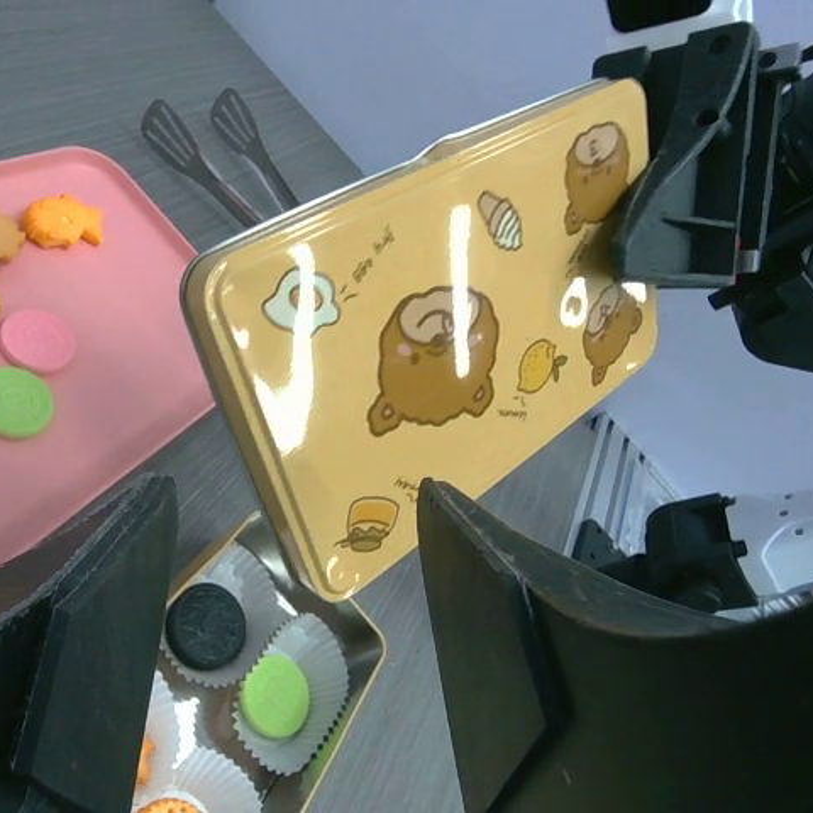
Q: What's the camera depth reading for the pink tray at pixel (105, 458)?
A: Estimated at 39.4 cm.
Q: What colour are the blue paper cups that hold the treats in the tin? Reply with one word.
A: White
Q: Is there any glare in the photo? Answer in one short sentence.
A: Yes, bright reflections streak across the shiny lid.
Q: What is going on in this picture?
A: A robot gripper holds up a cartoon-printed lid above a tin of treats in paper cups, beside a tray with more colourful treats on a grey surface.
Q: Of the two, the yellow bear-printed tin lid at pixel (444, 339) and the black cookie at pixel (207, 624), which one is farther back?
A: Looks like the black cookie.
Q: How wide must the gripper open to fit around the green cookie at pixel (271, 695)?
A: Roughly 4.2 cm.
